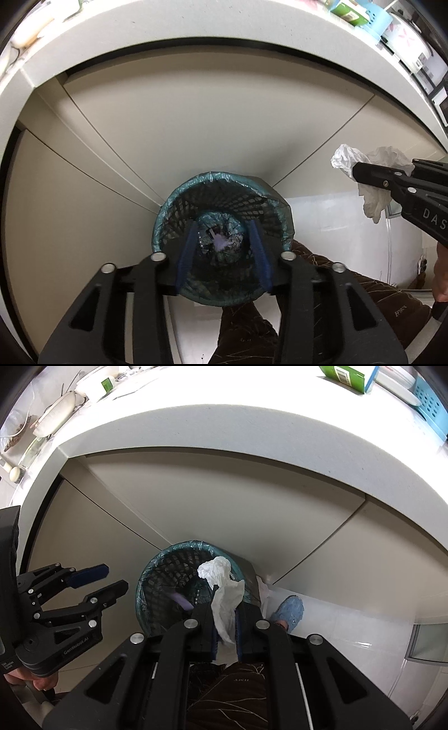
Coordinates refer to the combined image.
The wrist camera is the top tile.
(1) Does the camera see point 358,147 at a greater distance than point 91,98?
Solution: yes
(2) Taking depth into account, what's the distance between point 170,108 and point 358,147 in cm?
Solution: 38.9 cm
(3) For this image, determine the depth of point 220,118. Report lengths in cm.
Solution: 21.1 cm
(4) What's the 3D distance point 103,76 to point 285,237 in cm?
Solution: 39.6 cm
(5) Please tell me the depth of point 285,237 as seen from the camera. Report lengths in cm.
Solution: 33.4 cm
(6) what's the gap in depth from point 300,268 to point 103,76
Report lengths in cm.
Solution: 4.9 cm
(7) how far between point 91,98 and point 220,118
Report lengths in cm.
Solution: 16.4 cm
